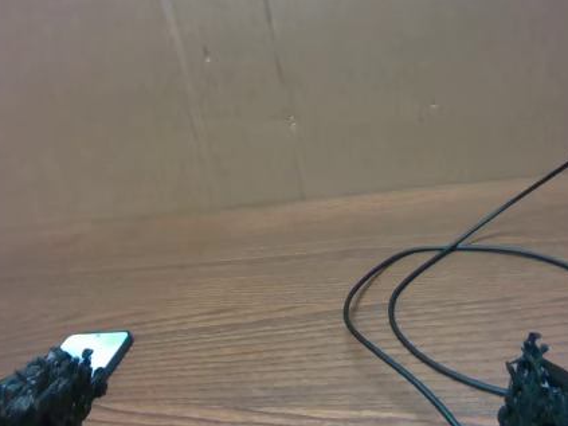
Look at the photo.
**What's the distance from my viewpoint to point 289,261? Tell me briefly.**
About 20.2 inches from the camera.

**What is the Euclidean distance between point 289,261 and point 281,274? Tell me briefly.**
Roughly 1.0 inches in a straight line.

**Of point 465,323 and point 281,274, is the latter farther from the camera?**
yep

